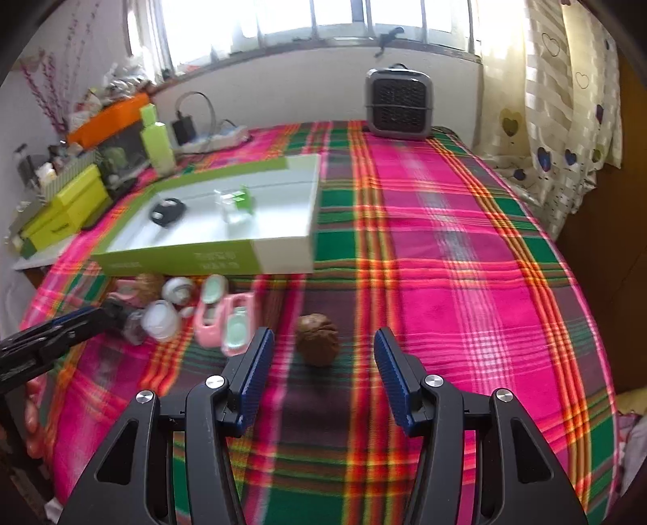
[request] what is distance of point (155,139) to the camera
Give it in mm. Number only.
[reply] 345
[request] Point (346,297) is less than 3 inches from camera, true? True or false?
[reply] false
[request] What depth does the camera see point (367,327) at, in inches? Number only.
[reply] 5.8
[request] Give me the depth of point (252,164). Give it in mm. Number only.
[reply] 262
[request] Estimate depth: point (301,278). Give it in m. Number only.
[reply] 0.180
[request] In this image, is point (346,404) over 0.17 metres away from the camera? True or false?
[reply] false
